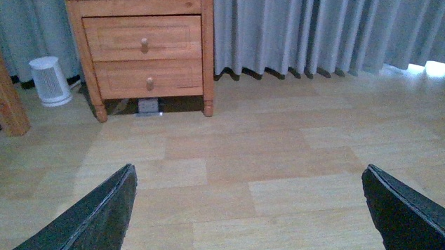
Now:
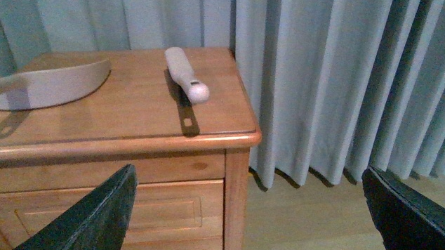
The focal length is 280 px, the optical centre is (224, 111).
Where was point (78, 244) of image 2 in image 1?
on the gripper
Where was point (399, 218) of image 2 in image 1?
on the gripper
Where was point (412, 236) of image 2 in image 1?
on the gripper
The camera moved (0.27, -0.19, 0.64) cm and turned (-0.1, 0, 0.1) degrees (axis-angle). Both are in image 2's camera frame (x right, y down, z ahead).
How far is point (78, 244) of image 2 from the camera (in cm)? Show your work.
Same point in image 1: it moves with the camera, so can't triangulate
Depth by eye: about 6.8 cm
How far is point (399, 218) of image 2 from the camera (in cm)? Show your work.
Same point in image 1: it moves with the camera, so can't triangulate
Depth by eye: about 8.2 cm
